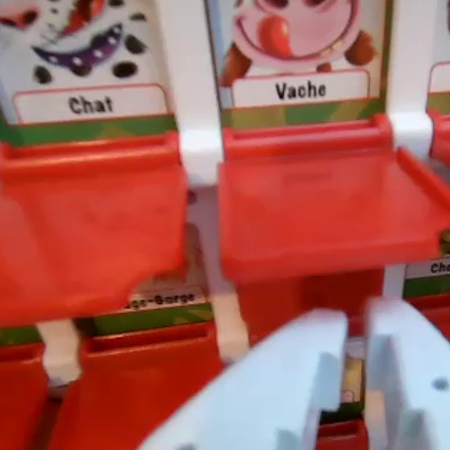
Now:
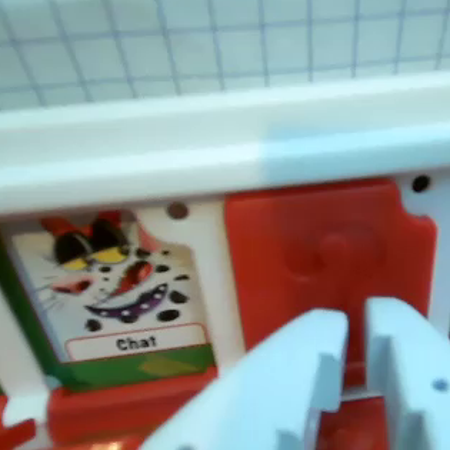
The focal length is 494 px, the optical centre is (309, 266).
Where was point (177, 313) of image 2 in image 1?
[135, 68]
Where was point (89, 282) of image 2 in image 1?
[35, 13]
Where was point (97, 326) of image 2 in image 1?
[47, 77]
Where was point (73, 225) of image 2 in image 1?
out of view
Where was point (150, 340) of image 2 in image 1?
[106, 103]
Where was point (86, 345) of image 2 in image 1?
[35, 101]
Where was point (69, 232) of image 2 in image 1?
out of view
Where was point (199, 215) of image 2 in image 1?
out of view
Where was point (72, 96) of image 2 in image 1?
out of view
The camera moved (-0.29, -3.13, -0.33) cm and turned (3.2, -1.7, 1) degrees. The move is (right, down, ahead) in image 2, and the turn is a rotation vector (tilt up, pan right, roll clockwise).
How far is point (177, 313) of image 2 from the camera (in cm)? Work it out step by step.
Same point in image 1: (135, 68)
Lens distortion: small
Without the rotation = (135, 68) rotated by (-3.2, 1.7, -1) degrees = (152, 104)
Parallax in y = 104 − 313 = -209 px
Pixels from centre = 104 − 266 = -162 px
Depth = (focal length × move down − pixels from centre × move ahead) ÷ parallax = (494 × (-3.13) − (-162) × (-0.33)) ÷ (-209) = (-1546.22 − 53.46) ÷ (-209) = -1599.68 ÷ (-209) = 7.7 cm
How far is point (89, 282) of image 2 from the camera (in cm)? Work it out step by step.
Same point in image 1: (35, 13)
Lens distortion: small
Without the rotation = (35, 13) rotated by (-3.2, 1.7, -1) degrees = (57, 55)
Parallax in y = 55 − 282 = -227 px
Pixels from centre = 55 − 266 = -211 px
Depth = (focal length × move down − pixels from centre × move ahead) ÷ parallax = (494 × (-3.13) − (-211) × (-0.33)) ÷ (-227) = (-1546.22 − 69.63) ÷ (-227) = -1615.85 ÷ (-227) = 7.1 cm
